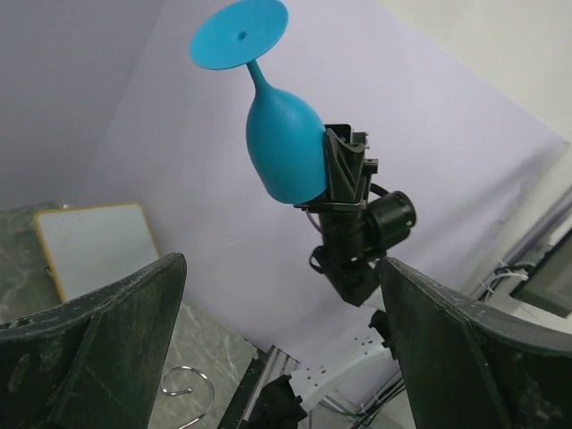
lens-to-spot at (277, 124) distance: 11.9 in
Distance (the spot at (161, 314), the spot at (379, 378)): 37.6 in
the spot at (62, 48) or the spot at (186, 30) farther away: The spot at (186, 30)
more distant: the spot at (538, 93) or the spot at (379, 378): The spot at (379, 378)
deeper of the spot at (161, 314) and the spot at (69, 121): The spot at (69, 121)
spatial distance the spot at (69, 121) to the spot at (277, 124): 29.3 in
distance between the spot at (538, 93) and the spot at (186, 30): 33.1 in
